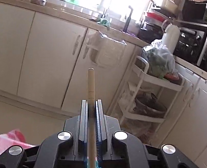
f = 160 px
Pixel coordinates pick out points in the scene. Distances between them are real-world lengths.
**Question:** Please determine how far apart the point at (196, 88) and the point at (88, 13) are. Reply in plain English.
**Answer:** The actual distance between the point at (196, 88) and the point at (88, 13) is close to 1216 mm.

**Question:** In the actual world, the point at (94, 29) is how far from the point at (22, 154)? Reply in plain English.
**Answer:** Between the point at (94, 29) and the point at (22, 154), the distance is 1026 mm.

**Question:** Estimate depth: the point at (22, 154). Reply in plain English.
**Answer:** The camera is separated from the point at (22, 154) by 64 mm.

